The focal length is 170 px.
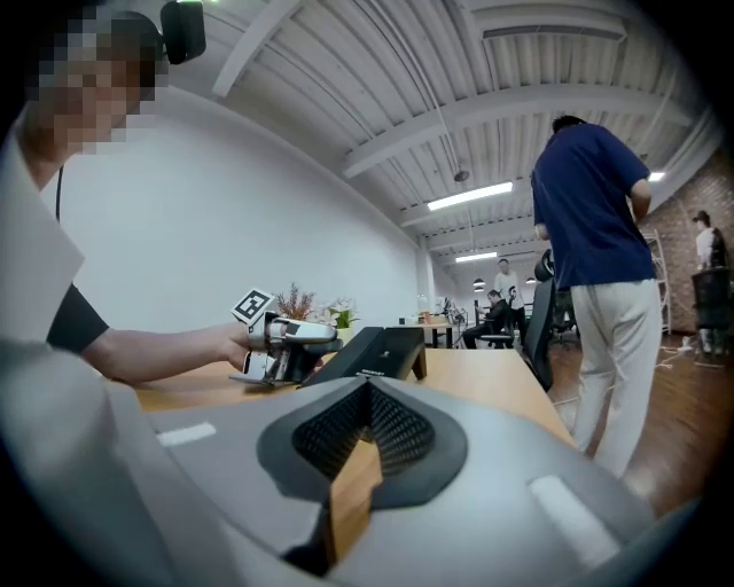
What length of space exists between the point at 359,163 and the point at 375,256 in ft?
4.504

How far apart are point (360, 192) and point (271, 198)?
139.2 centimetres

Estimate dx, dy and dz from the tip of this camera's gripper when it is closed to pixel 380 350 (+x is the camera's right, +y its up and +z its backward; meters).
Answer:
(0.024, -0.035, -0.148)

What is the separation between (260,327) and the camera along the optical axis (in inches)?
9.26

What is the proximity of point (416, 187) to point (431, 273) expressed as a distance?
2.261 metres

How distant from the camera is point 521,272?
188.50 inches

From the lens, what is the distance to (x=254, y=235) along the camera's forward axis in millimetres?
1243

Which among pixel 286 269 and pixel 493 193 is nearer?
pixel 286 269

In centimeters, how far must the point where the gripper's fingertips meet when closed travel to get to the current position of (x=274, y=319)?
20.7

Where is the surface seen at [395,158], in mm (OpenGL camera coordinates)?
(371, 1894, -2089)

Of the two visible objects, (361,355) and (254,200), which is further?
(254,200)

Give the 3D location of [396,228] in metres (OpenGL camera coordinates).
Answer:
(0.549, 1.276, -3.341)

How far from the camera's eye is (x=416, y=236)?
14.398ft

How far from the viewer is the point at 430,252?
4.886m

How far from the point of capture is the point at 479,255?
4354mm

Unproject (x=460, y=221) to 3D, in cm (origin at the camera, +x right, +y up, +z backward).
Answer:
(224.8, 172.9, -379.8)

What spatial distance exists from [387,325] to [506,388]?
2677mm

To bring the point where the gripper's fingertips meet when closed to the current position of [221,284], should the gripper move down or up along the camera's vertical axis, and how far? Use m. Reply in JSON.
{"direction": "up", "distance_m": 0.105}

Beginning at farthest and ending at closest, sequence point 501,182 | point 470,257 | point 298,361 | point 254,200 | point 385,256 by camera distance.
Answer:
1. point 470,257
2. point 385,256
3. point 501,182
4. point 254,200
5. point 298,361

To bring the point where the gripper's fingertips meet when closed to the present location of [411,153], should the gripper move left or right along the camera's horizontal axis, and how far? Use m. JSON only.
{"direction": "right", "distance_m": 0.587}

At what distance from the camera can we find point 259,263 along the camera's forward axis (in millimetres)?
1283

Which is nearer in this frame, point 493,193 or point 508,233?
point 493,193

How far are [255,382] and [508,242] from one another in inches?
259.95

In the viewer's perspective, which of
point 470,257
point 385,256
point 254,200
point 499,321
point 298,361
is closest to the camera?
point 298,361

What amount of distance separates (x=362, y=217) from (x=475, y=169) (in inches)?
76.69

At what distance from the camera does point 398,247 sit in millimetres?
3505

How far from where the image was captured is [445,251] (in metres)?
4.959
